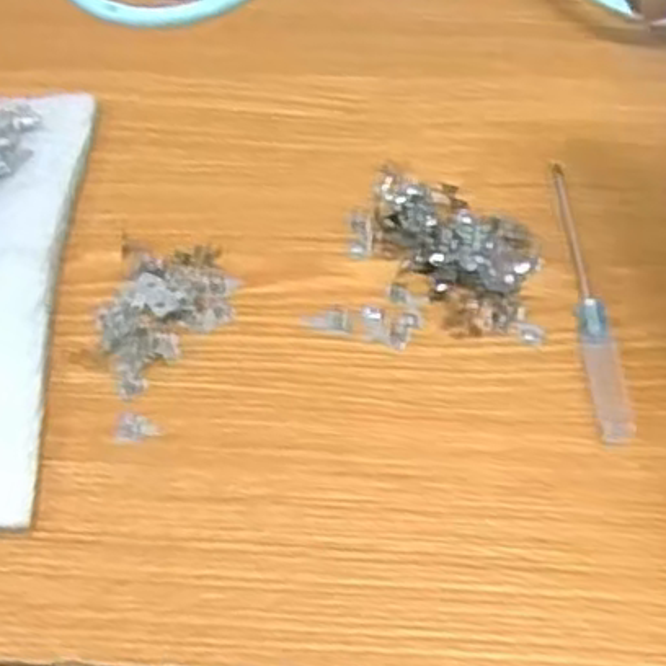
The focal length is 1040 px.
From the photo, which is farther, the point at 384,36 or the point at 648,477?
the point at 384,36

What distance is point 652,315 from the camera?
1.190 feet

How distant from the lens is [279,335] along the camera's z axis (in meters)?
0.36

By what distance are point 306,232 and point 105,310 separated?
0.261ft

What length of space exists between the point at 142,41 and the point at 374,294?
17.1cm

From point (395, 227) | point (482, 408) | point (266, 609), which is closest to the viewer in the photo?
point (266, 609)

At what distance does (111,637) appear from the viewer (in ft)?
1.02

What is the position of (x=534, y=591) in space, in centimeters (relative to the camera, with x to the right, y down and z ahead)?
(6.1, 7.8, 31.2)

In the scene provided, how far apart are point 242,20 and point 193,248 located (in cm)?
13.3

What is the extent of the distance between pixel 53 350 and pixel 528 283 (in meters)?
0.17

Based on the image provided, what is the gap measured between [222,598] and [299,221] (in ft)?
0.48

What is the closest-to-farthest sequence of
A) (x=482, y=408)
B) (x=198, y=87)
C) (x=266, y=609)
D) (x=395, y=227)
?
(x=266, y=609)
(x=482, y=408)
(x=395, y=227)
(x=198, y=87)

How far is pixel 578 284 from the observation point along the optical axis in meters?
0.37

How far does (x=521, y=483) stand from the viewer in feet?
1.09

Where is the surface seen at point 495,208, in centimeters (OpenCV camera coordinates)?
(6.2, -4.7, 39.2)

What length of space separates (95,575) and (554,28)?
0.981 feet

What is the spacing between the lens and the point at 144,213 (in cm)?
39.3

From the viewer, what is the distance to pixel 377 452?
340mm

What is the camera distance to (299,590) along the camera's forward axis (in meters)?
0.31

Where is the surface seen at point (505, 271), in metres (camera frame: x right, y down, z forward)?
(0.062, -0.022, 0.373)

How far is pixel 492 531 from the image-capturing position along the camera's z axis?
32.3 centimetres

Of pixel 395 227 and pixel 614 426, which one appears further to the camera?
pixel 395 227

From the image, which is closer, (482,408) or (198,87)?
(482,408)
